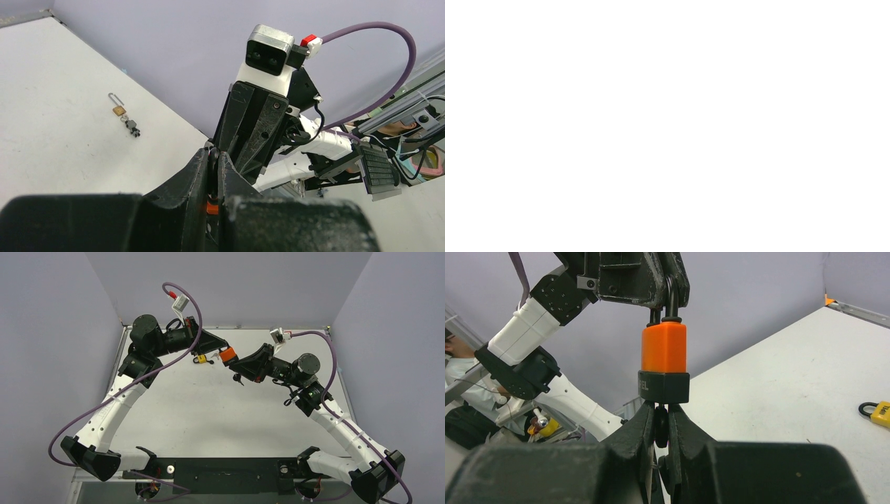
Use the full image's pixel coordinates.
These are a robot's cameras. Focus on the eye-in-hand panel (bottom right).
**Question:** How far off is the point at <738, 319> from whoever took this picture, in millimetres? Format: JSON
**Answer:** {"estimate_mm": 780}

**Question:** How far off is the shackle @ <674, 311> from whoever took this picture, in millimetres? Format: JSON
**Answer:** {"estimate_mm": 126}

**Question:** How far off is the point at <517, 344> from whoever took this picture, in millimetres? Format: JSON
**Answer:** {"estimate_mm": 377}

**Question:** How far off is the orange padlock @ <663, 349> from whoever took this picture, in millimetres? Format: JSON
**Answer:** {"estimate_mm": 120}

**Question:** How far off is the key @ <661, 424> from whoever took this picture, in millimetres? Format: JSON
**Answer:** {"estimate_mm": 124}

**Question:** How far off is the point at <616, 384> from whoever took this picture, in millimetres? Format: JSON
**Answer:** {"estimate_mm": 829}

